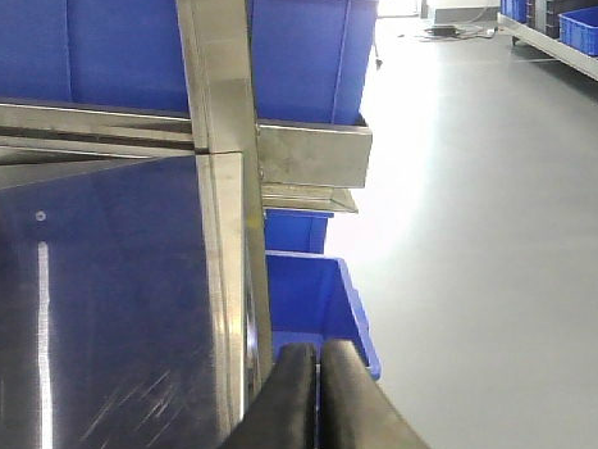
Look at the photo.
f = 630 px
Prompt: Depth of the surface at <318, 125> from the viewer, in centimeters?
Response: roughly 73.3cm

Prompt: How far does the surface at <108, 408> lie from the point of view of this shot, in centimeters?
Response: roughly 32.9cm

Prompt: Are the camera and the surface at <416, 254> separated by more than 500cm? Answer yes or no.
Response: no

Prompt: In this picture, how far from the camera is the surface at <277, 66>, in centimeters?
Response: roughly 72.6cm

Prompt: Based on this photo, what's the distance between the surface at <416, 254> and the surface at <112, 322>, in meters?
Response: roughly 1.689m

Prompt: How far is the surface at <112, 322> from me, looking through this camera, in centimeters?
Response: roughly 39.6cm

